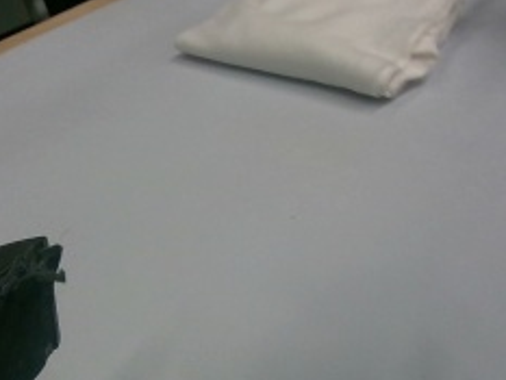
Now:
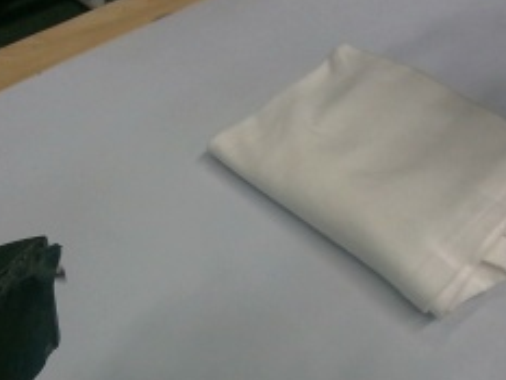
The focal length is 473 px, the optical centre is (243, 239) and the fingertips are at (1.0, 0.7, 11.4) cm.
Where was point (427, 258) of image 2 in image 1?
[365, 56]
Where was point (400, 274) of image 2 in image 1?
[344, 72]
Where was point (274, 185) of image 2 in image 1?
[234, 50]
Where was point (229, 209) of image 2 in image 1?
[201, 81]
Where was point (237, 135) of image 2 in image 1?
[201, 32]
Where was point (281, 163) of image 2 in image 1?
[236, 32]
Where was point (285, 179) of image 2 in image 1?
[242, 40]
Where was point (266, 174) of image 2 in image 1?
[226, 44]
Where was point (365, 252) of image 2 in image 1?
[316, 68]
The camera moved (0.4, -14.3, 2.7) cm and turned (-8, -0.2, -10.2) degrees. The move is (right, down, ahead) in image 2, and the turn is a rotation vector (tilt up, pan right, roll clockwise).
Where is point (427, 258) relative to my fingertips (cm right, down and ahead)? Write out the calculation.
In image 1: (365, 56)
Lens distortion: small
Without the rotation = (365, 56) rotated by (8, 0.2, 10.2) degrees = (413, 2)
Parallax in y = 2 - 258 = -256 px
Pixels from centre = 2 - 239 = -237 px
Depth = (focal length · move down - pixels from centre · move ahead) / parallax = (473 · (-14.3) - (-237) · 2.7) / (-256) = (-6763.9 - (-639.9)) / (-256) = -6124 / (-256) = 23.9 cm
Right of the camera = (x - centre x) · depth / focal length = (427 - 243) · 23.9 / 473 = 9.3 cm
Down from the camera = (y - centre y) · depth / focal length = (258 - 239) · 23.9 / 473 = 1.0 cm
From the fingertips = (right, down, depth) - fingertips = (9.3, 1.0, 23.9) - (1.0, 0.7, 11.4) = (8.3, 0.3, 12.5) cm
Between the fingers? no
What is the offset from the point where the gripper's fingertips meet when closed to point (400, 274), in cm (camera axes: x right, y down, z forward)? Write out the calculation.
In image 1: (344, 72)
Lens distortion: small
Without the rotation = (344, 72) rotated by (8, 0.2, 10.2) degrees = (388, 16)
Parallax in y = 16 - 274 = -258 px
Pixels from centre = 16 - 239 = -223 px
Depth = (focal length · move down - pixels from centre · move ahead) / parallax = (473 · (-14.3) - (-223) · 2.7) / (-258) = (-6763.9 - (-602.1)) / (-258) = -6161.8 / (-258) = 23.9 cm
Right of the camera = (x - centre x) · depth / focal length = (400 - 243) · 23.9 / 473 = 7.9 cm
Down from the camera = (y - centre y) · depth / focal length = (274 - 239) · 23.9 / 473 = 1.8 cm
From the fingertips = (right, down, depth) - fingertips = (7.9, 1.8, 23.9) - (1.0, 0.7, 11.4) = (6.9, 1.1, 12.5) cm
Between the fingers? no
